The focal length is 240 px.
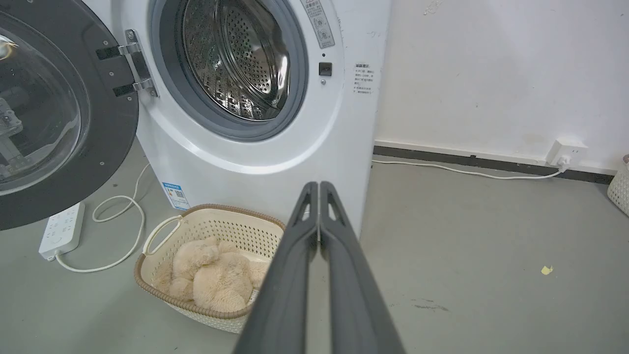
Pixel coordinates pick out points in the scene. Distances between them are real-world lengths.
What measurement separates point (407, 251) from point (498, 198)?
435 mm

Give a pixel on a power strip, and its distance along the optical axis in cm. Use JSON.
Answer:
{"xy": [61, 230], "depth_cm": 73.8}

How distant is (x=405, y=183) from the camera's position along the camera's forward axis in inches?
36.80

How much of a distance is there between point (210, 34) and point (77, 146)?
1.285 ft

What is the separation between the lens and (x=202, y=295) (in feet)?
1.644

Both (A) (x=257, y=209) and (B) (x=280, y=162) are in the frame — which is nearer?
(B) (x=280, y=162)

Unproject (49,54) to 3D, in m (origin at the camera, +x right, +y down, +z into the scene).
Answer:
(-0.454, -0.206, 0.386)

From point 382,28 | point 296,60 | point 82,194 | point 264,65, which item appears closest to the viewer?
point 382,28

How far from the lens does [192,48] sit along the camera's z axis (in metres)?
0.570

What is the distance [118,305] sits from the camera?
0.575 m

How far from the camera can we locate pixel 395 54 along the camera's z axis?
840 millimetres

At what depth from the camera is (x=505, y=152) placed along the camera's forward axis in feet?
3.035

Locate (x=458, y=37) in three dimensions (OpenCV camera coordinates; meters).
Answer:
(0.466, -0.440, 0.762)

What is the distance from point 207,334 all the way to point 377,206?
0.604 metres

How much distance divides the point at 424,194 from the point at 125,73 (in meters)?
0.930

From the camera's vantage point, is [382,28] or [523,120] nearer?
[382,28]

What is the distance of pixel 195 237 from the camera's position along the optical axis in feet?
2.116

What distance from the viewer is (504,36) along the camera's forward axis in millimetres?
725
